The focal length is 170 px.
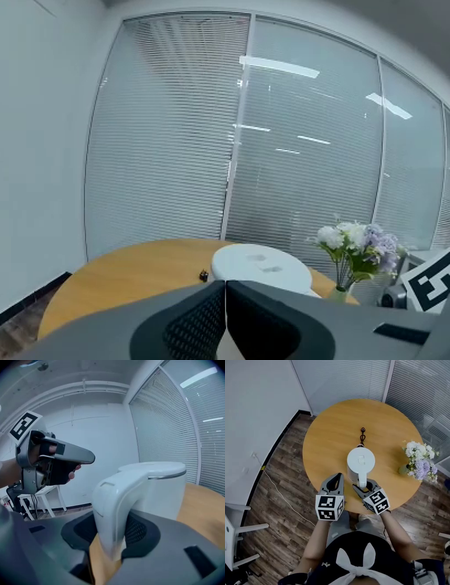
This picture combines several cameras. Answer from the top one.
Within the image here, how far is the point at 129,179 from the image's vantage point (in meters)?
1.014

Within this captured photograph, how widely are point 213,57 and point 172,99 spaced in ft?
1.332

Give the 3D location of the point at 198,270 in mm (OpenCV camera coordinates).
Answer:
(-101, 338, 557)

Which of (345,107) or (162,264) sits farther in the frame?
(345,107)

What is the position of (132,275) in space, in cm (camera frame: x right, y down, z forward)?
(-31.8, 32.1, 46.7)

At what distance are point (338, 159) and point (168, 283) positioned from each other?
46.73 inches

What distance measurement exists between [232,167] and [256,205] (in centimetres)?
27.4

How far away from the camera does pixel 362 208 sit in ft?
3.248

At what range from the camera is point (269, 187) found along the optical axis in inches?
39.25

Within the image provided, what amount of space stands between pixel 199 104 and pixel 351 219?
128.8 centimetres

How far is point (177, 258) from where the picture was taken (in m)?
0.638

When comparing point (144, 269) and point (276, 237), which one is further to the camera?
point (276, 237)

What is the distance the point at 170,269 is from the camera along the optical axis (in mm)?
551

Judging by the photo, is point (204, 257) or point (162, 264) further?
point (204, 257)

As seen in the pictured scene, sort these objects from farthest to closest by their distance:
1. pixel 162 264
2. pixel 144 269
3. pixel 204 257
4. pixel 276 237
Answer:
pixel 276 237 → pixel 204 257 → pixel 162 264 → pixel 144 269

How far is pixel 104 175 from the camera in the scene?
1017 mm

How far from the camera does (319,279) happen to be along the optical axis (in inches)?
21.74

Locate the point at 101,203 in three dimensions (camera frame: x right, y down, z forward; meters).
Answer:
(-0.874, 0.150, 1.012)

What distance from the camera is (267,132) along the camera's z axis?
1011 mm

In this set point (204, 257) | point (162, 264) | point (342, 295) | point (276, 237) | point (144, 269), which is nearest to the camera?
point (342, 295)

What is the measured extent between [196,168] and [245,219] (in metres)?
0.430

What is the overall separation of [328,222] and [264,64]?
3.767 ft

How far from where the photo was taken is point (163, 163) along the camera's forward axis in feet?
3.327
